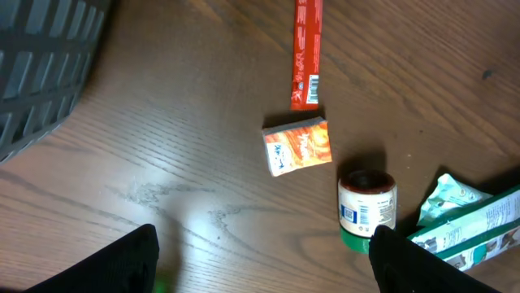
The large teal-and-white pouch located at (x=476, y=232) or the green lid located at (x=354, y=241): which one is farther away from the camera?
The large teal-and-white pouch
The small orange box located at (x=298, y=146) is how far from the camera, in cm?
Around 30 cm
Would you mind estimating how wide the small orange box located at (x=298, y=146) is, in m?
Around 0.07 m
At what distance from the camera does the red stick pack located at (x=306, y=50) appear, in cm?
Around 29 cm
